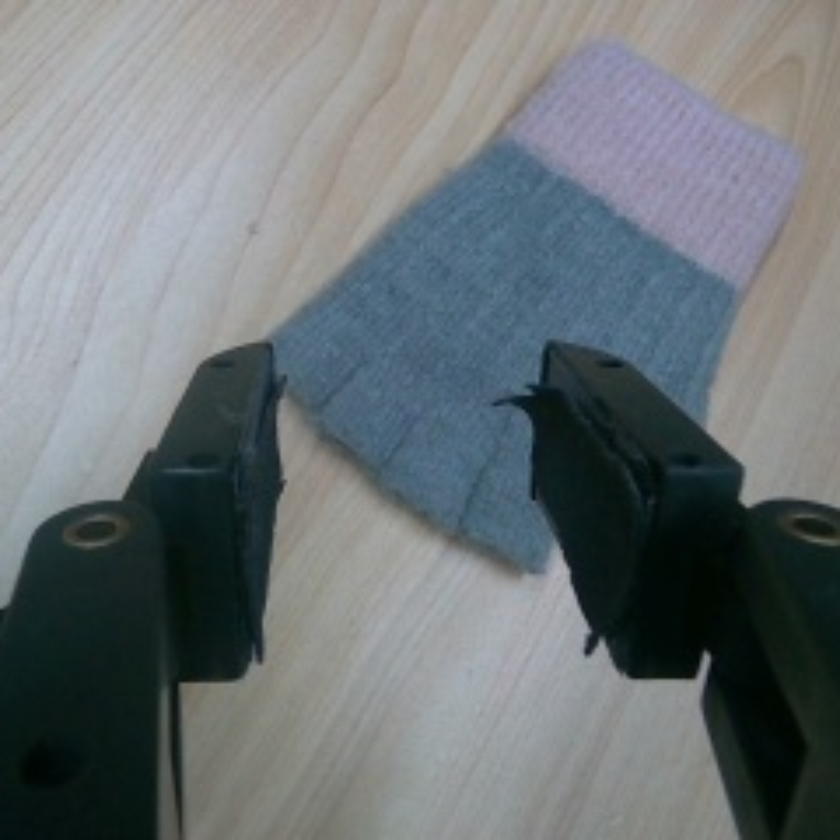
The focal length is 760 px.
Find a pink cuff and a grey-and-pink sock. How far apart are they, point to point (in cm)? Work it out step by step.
Pink cuff: at (680, 166), depth ≈ 23.4 cm
Grey-and-pink sock: at (589, 236), depth ≈ 22.7 cm
Offset across the image ≈ 3.8 cm
Depth offset = 23.4 − 22.7 = 0.7 cm
Distance = √(offset across the image² + depth offset²) = √(3.8² + 0.7²) = 3.9 cm
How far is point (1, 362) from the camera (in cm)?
19.7
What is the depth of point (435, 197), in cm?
22.6
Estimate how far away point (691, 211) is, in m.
0.233
